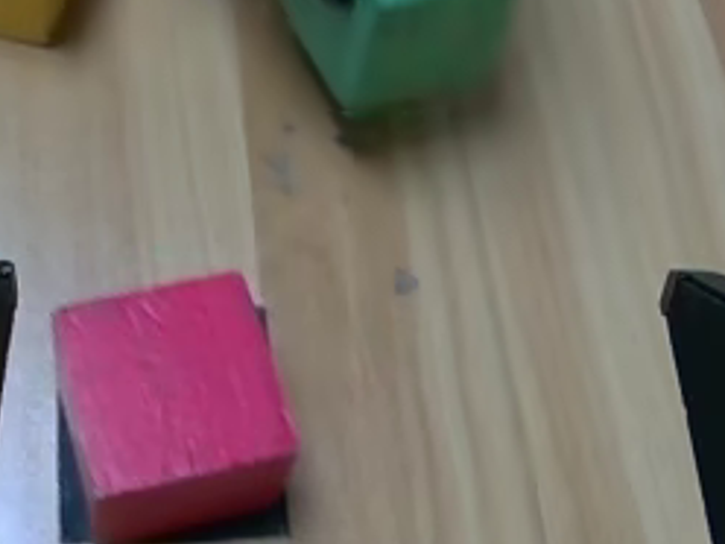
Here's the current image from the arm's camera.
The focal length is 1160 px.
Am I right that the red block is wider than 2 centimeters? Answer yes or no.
yes
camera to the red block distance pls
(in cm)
22.4 centimeters
